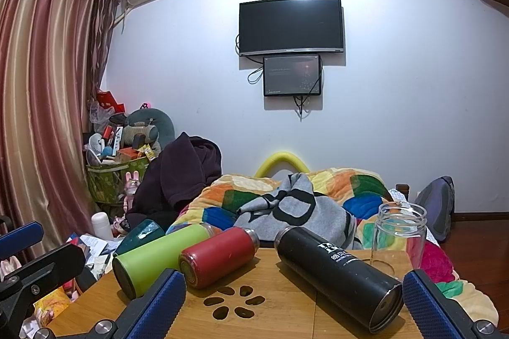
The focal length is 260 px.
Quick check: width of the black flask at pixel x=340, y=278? approximately 2.3 inches
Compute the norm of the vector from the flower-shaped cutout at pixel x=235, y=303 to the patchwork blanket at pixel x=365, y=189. approximately 30.9 inches
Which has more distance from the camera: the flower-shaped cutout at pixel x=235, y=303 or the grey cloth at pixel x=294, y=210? the grey cloth
